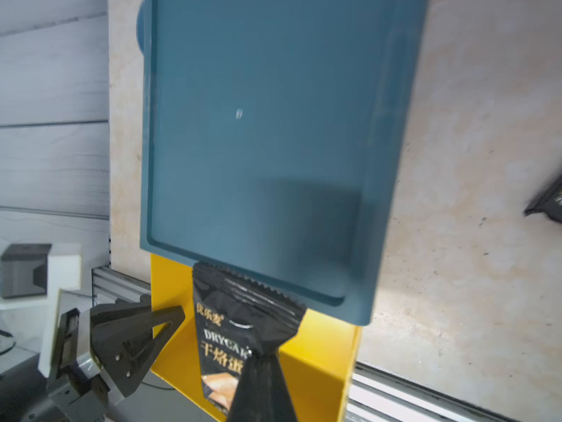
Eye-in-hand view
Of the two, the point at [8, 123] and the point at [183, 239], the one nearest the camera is the point at [183, 239].
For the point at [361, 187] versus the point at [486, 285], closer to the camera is the point at [361, 187].
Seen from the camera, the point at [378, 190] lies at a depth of 12.2cm.
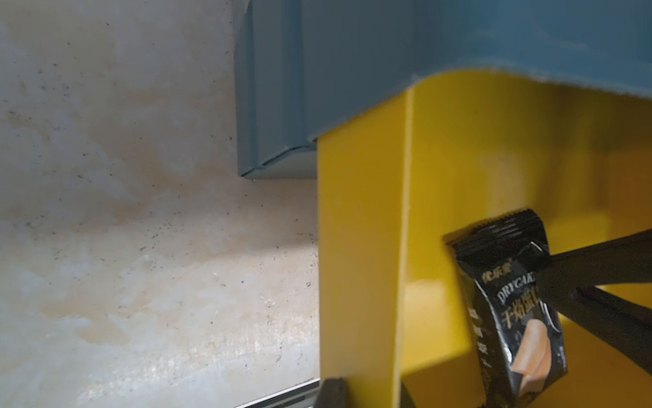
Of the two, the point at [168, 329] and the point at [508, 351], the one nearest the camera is the point at [508, 351].
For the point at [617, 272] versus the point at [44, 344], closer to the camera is the point at [617, 272].
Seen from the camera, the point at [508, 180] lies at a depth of 14.9cm.
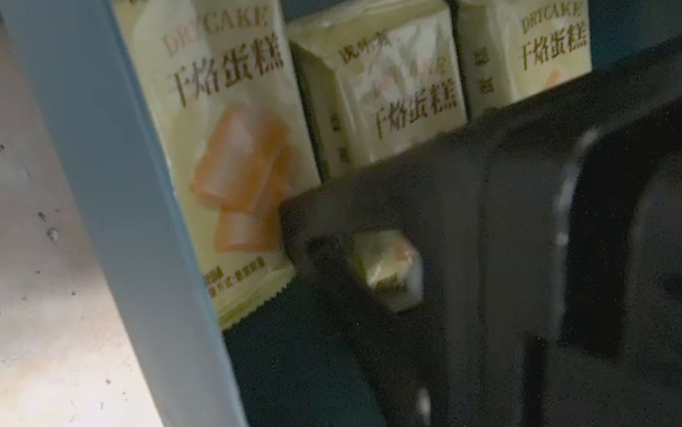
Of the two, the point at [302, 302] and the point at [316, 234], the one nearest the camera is the point at [316, 234].
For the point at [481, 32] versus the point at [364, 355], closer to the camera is the point at [364, 355].
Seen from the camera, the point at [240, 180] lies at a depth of 13.6cm.
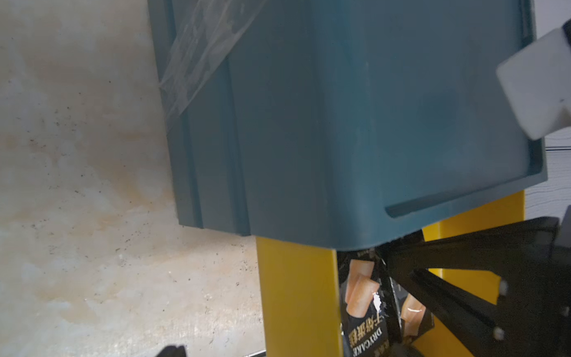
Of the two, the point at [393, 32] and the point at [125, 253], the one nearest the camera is the point at [393, 32].
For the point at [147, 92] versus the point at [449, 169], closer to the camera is the point at [449, 169].
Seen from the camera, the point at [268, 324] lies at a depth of 14.0cm.
